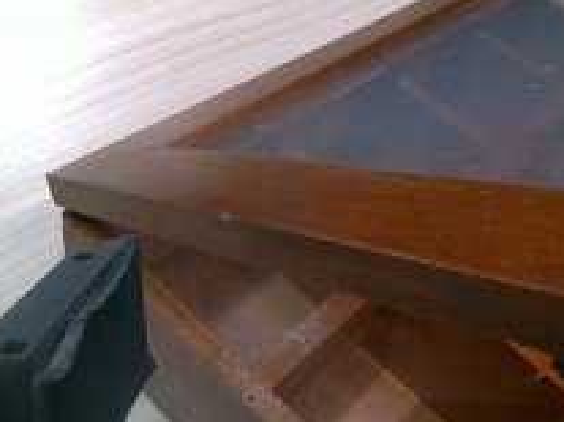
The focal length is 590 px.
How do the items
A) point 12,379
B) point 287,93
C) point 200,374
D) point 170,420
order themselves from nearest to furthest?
point 12,379, point 200,374, point 170,420, point 287,93

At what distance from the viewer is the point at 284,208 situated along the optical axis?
96mm

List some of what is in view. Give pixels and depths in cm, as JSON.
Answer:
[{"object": "lid", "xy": [480, 235], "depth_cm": 7.5}]

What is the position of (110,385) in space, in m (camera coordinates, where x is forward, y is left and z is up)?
(0.079, 0.023, -0.024)

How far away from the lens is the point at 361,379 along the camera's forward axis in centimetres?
19.0

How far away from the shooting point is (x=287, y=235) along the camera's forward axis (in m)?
0.089

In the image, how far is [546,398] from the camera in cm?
15.2

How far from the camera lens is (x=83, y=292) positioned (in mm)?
76

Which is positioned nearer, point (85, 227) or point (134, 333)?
point (134, 333)

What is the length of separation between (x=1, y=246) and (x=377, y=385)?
134mm

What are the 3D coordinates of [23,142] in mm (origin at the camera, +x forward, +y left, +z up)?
(233, 101, 26)

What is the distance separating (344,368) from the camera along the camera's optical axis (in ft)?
0.626

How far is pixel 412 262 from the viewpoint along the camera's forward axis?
0.244 ft

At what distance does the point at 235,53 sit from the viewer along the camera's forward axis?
0.982 feet

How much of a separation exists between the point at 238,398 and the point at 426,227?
2.66 inches

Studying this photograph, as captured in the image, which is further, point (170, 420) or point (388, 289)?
point (170, 420)

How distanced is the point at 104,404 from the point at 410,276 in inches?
1.72

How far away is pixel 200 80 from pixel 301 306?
0.129 metres
